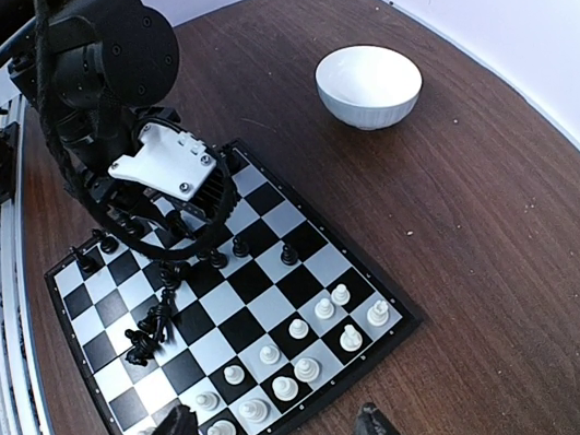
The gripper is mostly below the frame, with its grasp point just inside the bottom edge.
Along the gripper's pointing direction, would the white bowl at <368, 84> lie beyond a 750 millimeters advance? No
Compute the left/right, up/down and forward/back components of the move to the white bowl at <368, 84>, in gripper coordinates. 12.3 centimeters right, 7.3 centimeters up and 40.4 centimeters forward
